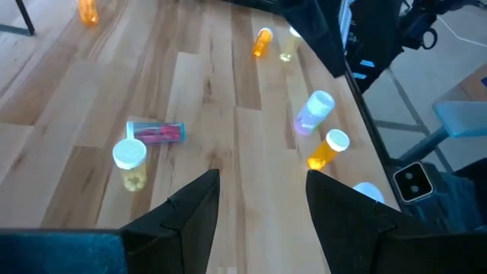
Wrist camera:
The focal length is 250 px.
Give the depth of the white cap located at (129, 152) relative to the camera.
Answer:
21.1 cm
Give the depth of the pink-filled bottle located at (318, 106) relative to the camera.
Answer:
32.3 cm
width of the pink-filled bottle located at (318, 106)?
Answer:
3.2 cm
Along its longest axis, how long is the pink-filled bottle located at (318, 106)?
Answer:
7.0 cm
